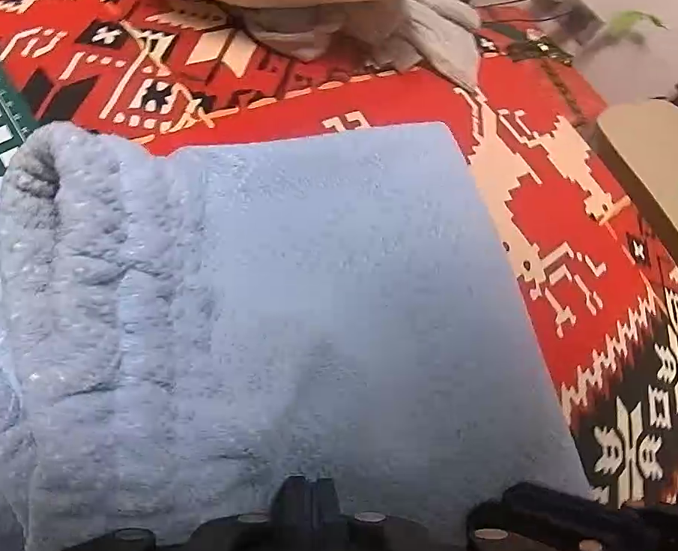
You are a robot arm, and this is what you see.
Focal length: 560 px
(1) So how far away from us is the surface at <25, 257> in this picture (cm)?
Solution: 12.6
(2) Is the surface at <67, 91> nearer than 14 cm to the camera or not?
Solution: No.
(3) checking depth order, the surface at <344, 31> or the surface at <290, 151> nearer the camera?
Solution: surface at <290, 151>
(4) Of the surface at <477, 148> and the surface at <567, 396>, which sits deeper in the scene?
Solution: surface at <477, 148>
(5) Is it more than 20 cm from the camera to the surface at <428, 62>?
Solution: Yes.
